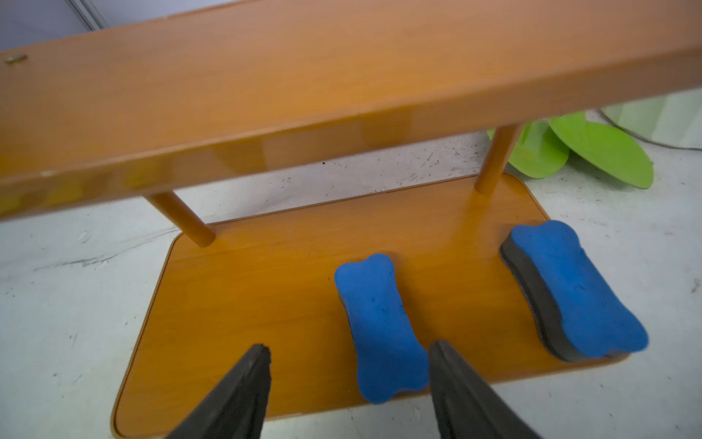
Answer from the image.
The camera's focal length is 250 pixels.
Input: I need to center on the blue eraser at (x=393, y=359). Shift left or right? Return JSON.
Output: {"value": "right"}
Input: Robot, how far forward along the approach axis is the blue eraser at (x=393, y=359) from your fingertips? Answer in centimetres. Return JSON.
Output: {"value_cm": 1.8}
